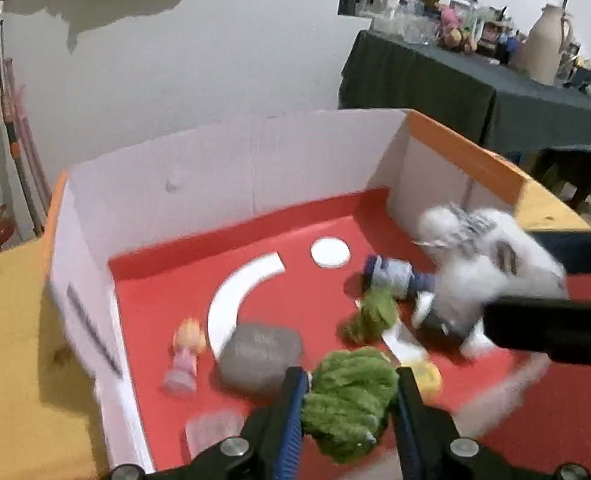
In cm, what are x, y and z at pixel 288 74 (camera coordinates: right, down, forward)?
(-3.9, -59.8, 125.1)

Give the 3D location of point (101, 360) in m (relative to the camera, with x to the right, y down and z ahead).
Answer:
(-0.122, 0.069, 0.198)

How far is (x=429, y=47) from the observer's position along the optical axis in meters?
1.073

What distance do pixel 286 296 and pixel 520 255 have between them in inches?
7.31

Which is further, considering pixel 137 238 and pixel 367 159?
pixel 367 159

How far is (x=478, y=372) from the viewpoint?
21.4 cm

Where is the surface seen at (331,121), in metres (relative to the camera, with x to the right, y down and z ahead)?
(0.026, -0.093, 0.280)

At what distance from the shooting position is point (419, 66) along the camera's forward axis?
0.967 meters

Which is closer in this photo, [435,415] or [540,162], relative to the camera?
[435,415]

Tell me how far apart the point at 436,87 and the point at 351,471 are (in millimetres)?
1002

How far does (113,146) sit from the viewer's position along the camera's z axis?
1.162 meters

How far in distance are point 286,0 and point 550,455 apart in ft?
4.316

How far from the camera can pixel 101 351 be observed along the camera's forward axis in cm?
20.4

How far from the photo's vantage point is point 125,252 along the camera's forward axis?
267 mm

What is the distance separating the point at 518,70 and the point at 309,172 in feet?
4.000

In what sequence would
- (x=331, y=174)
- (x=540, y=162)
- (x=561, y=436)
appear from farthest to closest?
1. (x=540, y=162)
2. (x=331, y=174)
3. (x=561, y=436)

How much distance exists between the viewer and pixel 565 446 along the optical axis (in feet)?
0.562

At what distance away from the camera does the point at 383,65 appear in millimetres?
1120

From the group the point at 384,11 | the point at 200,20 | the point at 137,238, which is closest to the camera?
the point at 137,238

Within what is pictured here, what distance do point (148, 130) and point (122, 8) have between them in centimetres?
44.2

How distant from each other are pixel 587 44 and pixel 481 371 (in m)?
1.916

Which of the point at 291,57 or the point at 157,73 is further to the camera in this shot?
the point at 291,57

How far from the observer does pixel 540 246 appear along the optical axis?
0.386 ft
